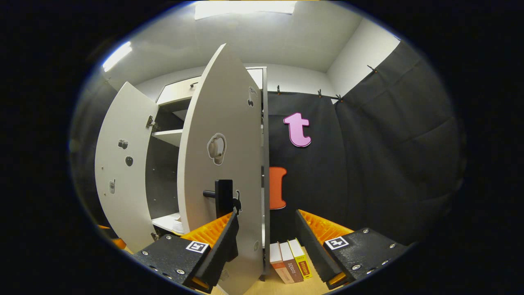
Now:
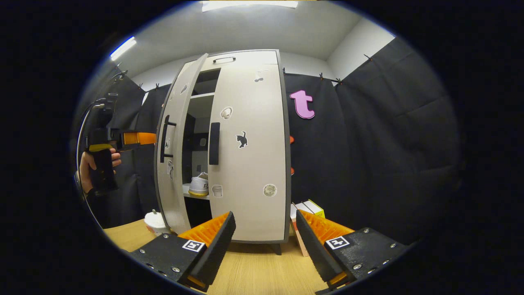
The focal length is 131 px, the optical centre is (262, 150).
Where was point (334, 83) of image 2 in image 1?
[333, 101]
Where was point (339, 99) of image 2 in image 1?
[338, 120]
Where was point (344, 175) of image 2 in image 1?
[341, 206]
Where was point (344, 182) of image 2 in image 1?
[340, 214]
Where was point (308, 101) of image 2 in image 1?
[303, 126]
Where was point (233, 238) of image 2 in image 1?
hidden
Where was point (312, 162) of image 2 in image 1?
[305, 195]
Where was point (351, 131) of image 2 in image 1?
[351, 158]
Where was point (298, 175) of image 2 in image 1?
[289, 209]
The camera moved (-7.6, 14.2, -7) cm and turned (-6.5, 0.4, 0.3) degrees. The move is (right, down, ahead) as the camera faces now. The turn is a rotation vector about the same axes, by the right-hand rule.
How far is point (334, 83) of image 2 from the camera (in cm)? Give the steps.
Match in image 1: (333, 101)
Lens distortion: too large to triangulate
Depth ≈ 96.8 cm
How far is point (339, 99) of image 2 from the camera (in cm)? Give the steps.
Match in image 1: (338, 120)
Lens distortion: too large to triangulate
Depth ≈ 93.3 cm
